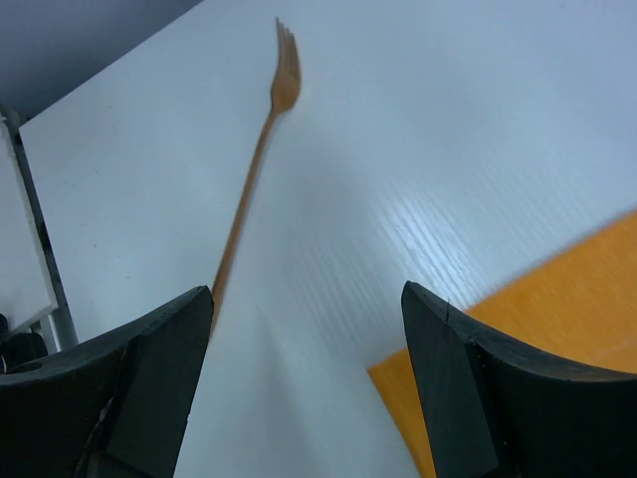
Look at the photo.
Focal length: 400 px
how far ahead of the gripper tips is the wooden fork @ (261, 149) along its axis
0.118 m or so.
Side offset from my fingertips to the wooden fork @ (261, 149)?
Should be 0.031 m left.
